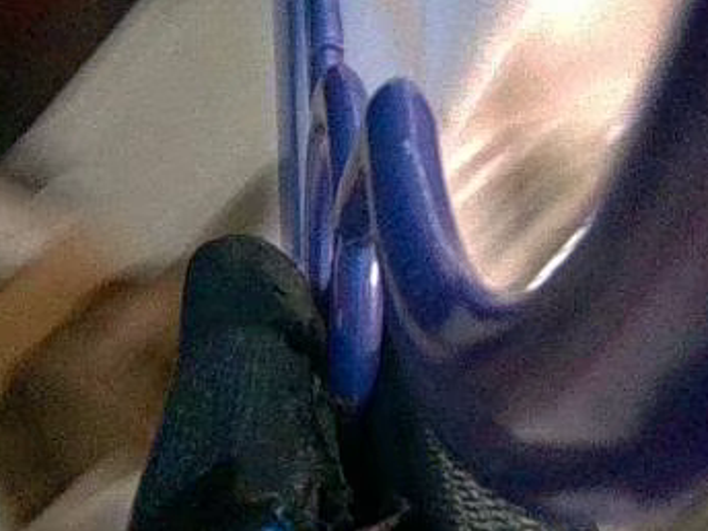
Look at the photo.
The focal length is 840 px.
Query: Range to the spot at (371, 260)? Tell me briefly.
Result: Maybe 78 millimeters.
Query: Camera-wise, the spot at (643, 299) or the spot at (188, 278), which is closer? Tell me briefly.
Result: Should be the spot at (643, 299).
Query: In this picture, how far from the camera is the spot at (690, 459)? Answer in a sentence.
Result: That's 59 millimeters.
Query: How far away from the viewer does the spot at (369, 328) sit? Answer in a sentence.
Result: It's about 76 millimeters away.
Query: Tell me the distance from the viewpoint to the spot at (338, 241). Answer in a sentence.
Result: It's about 82 millimeters away.
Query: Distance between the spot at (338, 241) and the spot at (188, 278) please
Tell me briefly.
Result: Around 15 millimeters.
